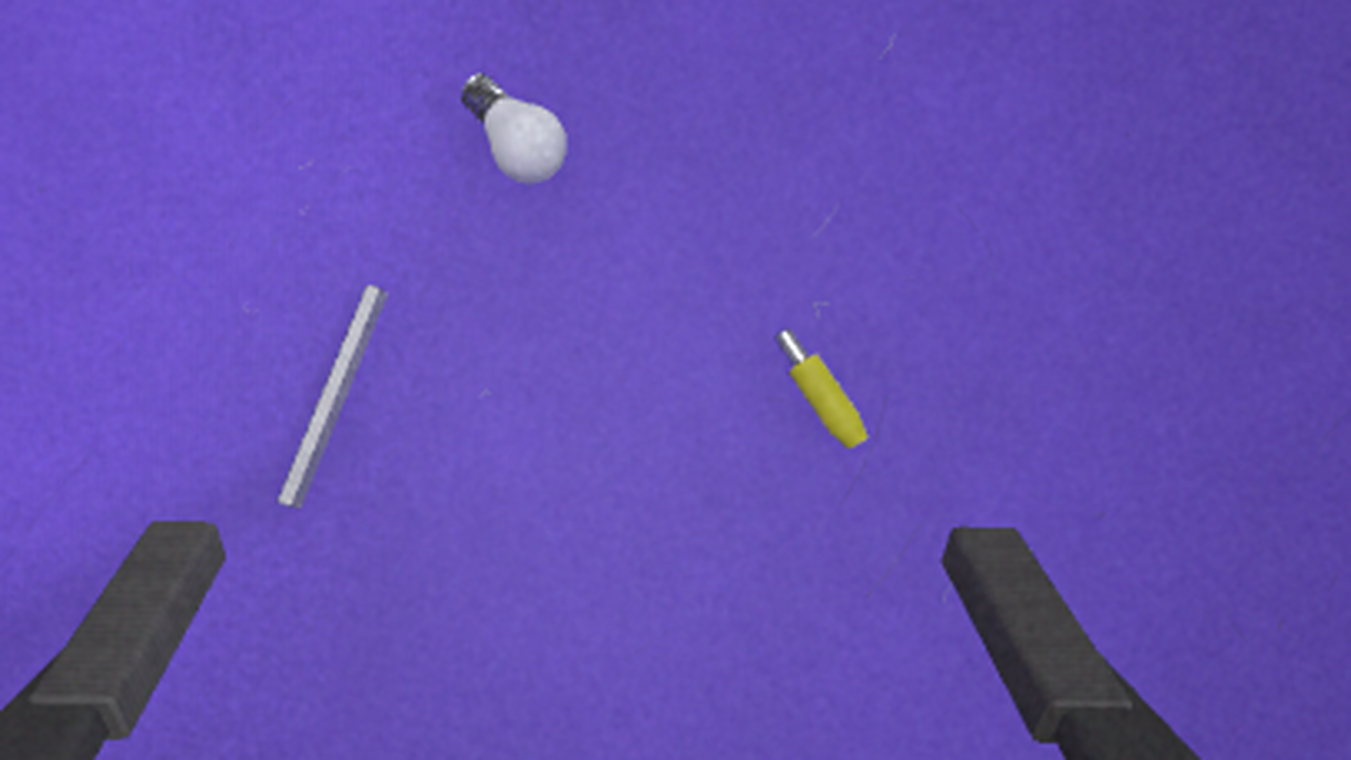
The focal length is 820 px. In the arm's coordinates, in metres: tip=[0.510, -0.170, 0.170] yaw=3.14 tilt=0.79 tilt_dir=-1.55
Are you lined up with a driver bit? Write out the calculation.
Driver bit: at (333, 396)
Spot straight below the gripper: (595, 566)
Offset right in the picture ~ -0.075 m
Offset up in the picture ~ 0.049 m
Picture right, in the arm's axes = (cos(yaw), sin(yaw)) = (cos(3.14), sin(3.14)) = (-1.000, 0.002)
Picture up, in the arm's axes = (-sin(yaw), cos(yaw)) = (-0.002, -1.000)
Move = offset right * picture right + offset up * picture up = -0.075 * (-1.000, 0.002) + 0.049 * (-0.002, -1.000) = (0.075, -0.049) m
Target = tip + move = (0.510, -0.170) + (0.075, -0.049) = (0.585, -0.219) m
Distance to move = sqrt(0.075**2 + (-0.049)**2) = 0.090 m
Lined up (within 0.02 m)? 0.090 >= 0.02, so no
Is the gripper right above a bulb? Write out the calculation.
Bulb: at (516, 131)
Spot straight below the gripper: (595, 566)
Offset right in the picture ~ -0.022 m
Offset up in the picture ~ 0.124 m
Picture right, in the arm's axes = (cos(yaw), sin(yaw)) = (cos(3.14), sin(3.14)) = (-1.000, 0.002)
Picture up, in the arm's axes = (-sin(yaw), cos(yaw)) = (-0.002, -1.000)
Move = offset right * picture right + offset up * picture up = -0.022 * (-1.000, 0.002) + 0.124 * (-0.002, -1.000) = (0.022, -0.124) m
Target = tip + move = (0.510, -0.170) + (0.022, -0.124) = (0.532, -0.294) m
Distance to move = sqrt(0.022**2 + (-0.124)**2) = 0.126 m
Lined up (within 0.02 m)? 0.126 >= 0.02, so no
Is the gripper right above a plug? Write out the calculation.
Plug: at (821, 393)
Spot straight below the gripper: (595, 566)
Offset right in the picture ~ 0.065 m
Offset up in the picture ~ 0.048 m
Picture right, in the arm's axes = (cos(yaw), sin(yaw)) = (cos(3.14), sin(3.14)) = (-1.000, 0.002)
Picture up, in the arm's axes = (-sin(yaw), cos(yaw)) = (-0.002, -1.000)
Move = offset right * picture right + offset up * picture up = 0.065 * (-1.000, 0.002) + 0.048 * (-0.002, -1.000) = (-0.065, -0.048) m
Target = tip + move = (0.510, -0.170) + (-0.065, -0.048) = (0.445, -0.218) m
Distance to move = sqrt((-0.065)**2 + (-0.048)**2) = 0.081 m
Lined up (within 0.02 m)? 0.081 >= 0.02, so no
